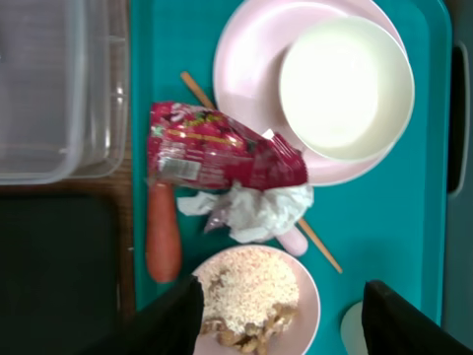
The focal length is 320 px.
Suppose the gripper grabbed at its current spot and missed the wooden chopstick at (185, 75); from the camera's view, was the wooden chopstick at (185, 75) to the right or left of the miss?
Left.
In a top-to-bottom list of what's in the photo, would the wooden chopstick at (185, 75) be placed ahead of the red shiny snack wrapper at (207, 153)?
Yes.
